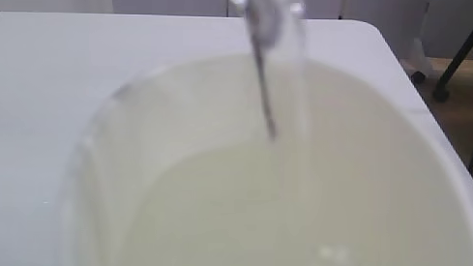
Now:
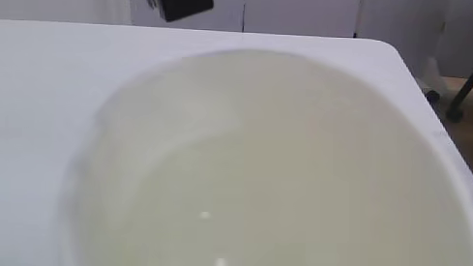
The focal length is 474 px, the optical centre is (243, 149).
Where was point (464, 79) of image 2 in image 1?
[449, 59]
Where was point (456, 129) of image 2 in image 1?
[440, 109]
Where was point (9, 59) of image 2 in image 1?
out of view
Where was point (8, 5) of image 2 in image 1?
out of view
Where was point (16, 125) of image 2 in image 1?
out of view
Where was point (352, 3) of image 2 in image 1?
out of view
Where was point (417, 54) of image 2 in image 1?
[402, 35]
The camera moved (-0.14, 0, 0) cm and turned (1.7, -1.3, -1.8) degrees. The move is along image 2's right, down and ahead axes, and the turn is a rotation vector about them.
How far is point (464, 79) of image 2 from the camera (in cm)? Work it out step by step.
Same point in image 1: (449, 59)
Lens distortion: small
Without the rotation = (449, 59) rotated by (-1.7, 1.3, 1.8) degrees = (463, 79)
Parallax in x = 463 − 464 = -1 px, too small to triangulate
Depth by eye ≈ 222.4 cm
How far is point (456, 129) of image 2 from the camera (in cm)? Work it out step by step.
Same point in image 1: (440, 109)
Lens distortion: small
Without the rotation = (440, 109) rotated by (-1.7, 1.3, 1.8) degrees = (453, 129)
Parallax in x = 453 − 456 = -3 px, too small to triangulate
Depth by eye ≈ 199.5 cm
